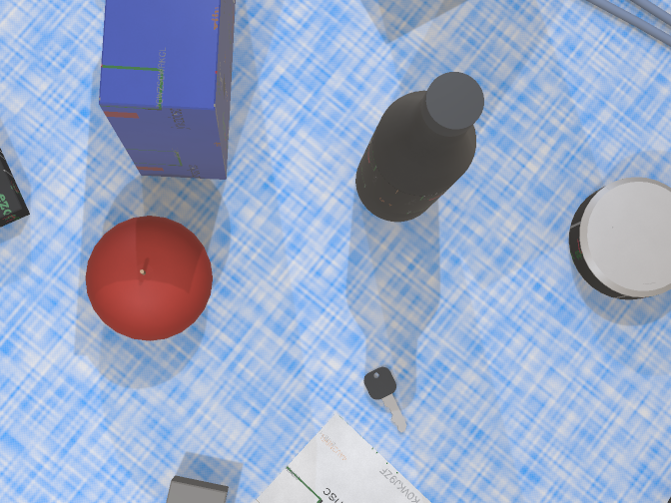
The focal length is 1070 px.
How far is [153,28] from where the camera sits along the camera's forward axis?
56.4 centimetres

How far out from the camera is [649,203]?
0.749 m

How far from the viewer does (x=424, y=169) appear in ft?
2.012

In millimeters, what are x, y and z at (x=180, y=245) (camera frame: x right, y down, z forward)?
(-100, -4, 691)

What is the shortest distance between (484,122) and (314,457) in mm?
271

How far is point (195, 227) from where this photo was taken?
76.0cm

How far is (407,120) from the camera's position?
1.967ft

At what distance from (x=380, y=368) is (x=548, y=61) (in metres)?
0.259

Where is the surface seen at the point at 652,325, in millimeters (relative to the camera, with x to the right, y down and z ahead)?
(229, 54, 775)

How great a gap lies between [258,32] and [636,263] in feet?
1.036

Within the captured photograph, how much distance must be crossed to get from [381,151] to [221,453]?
0.253 metres

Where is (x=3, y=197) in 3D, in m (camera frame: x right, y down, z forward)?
(-0.224, -0.037, 0.726)

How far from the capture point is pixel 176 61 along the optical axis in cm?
56.3

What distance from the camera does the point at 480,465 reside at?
0.755m

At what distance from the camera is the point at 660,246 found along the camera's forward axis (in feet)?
2.449

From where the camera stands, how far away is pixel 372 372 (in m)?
0.754

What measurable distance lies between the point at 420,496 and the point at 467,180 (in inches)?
8.97

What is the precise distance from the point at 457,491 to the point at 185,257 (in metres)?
0.253
